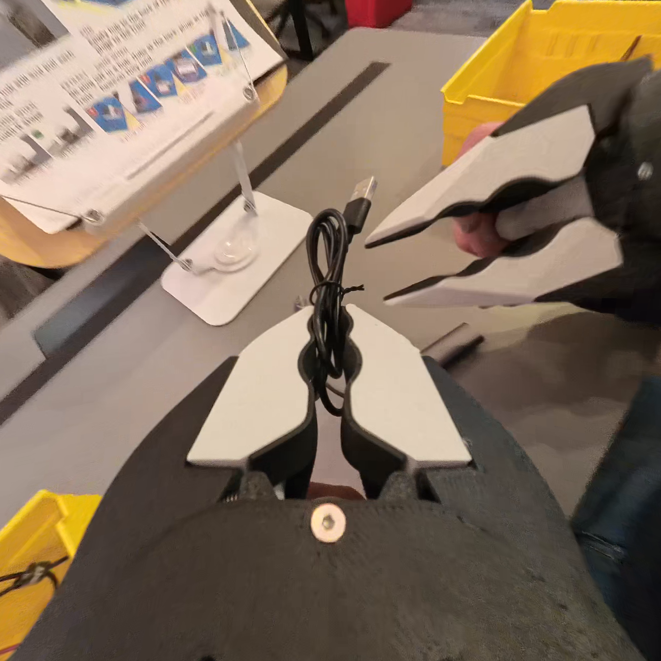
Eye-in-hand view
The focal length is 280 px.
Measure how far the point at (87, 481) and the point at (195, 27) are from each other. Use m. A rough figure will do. roughly 0.50 metres
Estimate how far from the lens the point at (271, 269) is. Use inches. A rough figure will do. roughly 16 inches
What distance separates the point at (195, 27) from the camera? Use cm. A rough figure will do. roughly 27 centimetres
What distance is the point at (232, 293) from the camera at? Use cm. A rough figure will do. roughly 40 centimetres
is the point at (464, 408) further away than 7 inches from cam no
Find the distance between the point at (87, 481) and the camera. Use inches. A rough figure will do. roughly 13 inches
